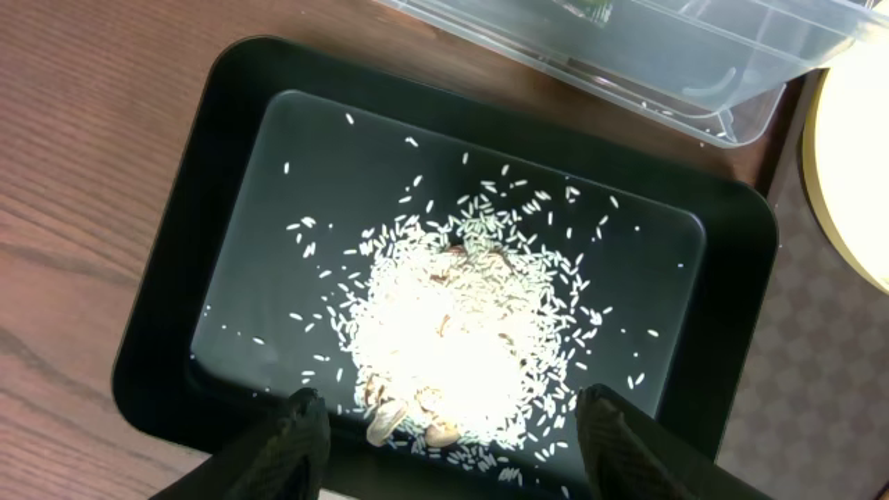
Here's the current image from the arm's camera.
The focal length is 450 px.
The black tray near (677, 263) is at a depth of 0.24 metres.
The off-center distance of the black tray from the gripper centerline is 0.12 metres to the right.
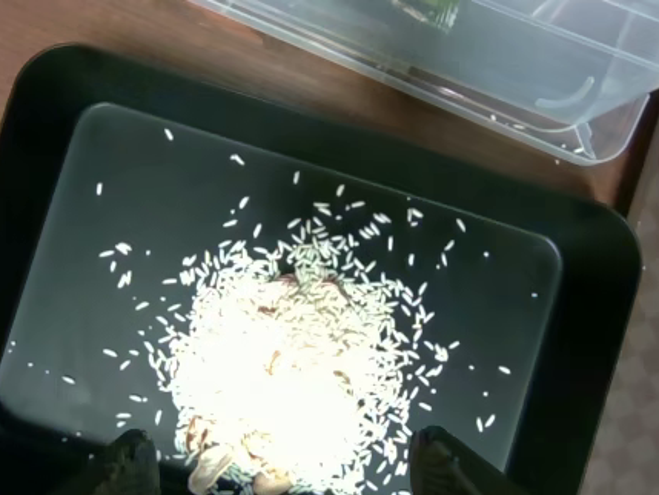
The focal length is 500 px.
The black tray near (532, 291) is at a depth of 0.24 metres.
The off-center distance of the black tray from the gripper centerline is 0.12 metres to the right.
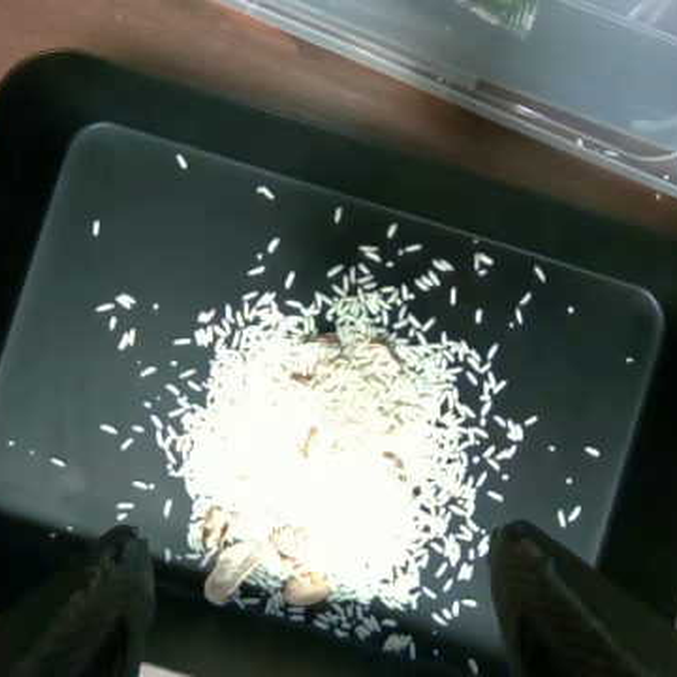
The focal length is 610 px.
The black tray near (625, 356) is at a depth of 0.24 metres.
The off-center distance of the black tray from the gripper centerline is 0.12 metres to the right.
